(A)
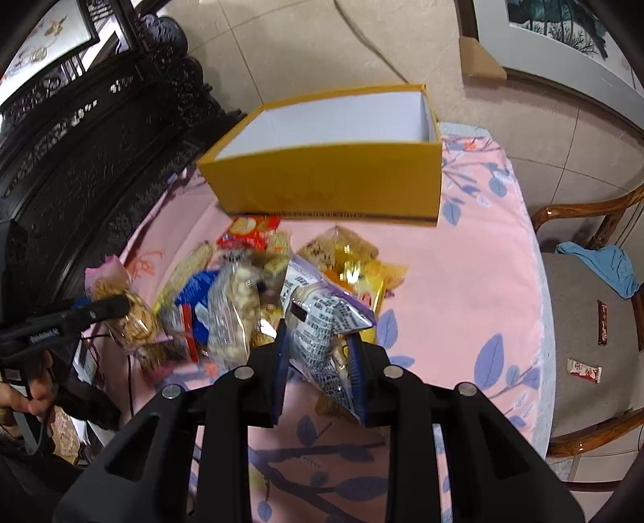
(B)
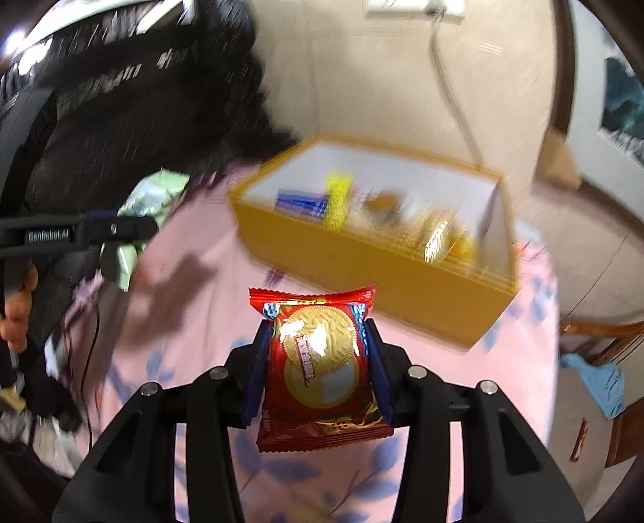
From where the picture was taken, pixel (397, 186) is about 0.394m away.
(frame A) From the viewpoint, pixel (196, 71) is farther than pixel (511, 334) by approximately 0.194m.
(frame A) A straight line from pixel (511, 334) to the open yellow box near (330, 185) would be 0.259m long.
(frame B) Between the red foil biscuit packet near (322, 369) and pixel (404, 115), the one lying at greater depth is pixel (404, 115).
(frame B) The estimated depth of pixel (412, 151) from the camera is 0.336m.
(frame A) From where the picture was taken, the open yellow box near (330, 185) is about 0.280m away.
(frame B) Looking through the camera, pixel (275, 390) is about 0.092m away.
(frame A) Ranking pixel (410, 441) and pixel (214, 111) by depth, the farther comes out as pixel (214, 111).
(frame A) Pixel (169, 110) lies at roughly 0.461m from the camera.
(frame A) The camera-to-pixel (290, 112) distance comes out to 0.427m.
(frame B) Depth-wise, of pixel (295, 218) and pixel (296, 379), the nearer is pixel (296, 379).
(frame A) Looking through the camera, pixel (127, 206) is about 0.405m away.
